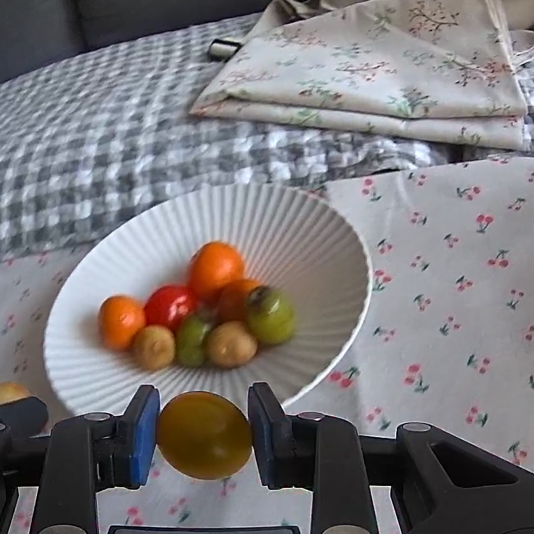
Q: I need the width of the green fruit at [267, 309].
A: 2.8 centimeters
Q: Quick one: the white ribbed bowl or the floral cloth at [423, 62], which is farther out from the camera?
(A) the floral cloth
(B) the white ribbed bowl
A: A
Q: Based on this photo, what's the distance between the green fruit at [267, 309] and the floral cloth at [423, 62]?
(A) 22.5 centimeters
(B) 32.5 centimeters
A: B
